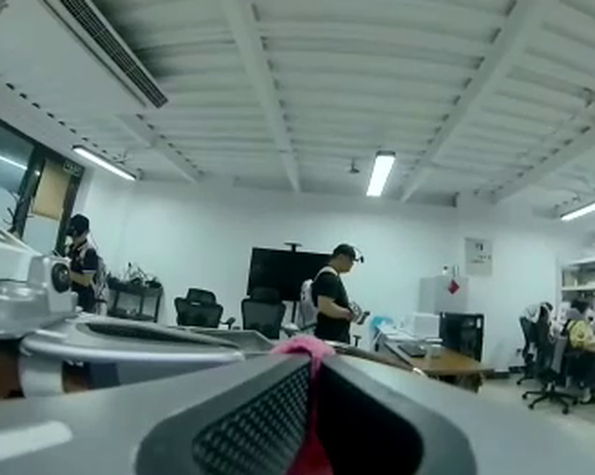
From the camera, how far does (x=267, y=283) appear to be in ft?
12.100

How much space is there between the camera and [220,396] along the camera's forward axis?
0.074 meters

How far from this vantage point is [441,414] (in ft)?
0.215

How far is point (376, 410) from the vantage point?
7.7 cm

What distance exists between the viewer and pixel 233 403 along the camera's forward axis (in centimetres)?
7.3

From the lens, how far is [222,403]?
0.071 m

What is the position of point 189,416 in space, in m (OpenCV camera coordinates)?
(-0.028, 0.046, 0.064)

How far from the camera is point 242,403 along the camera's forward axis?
74 mm

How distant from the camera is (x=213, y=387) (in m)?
0.078

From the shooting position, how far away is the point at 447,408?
6.8cm
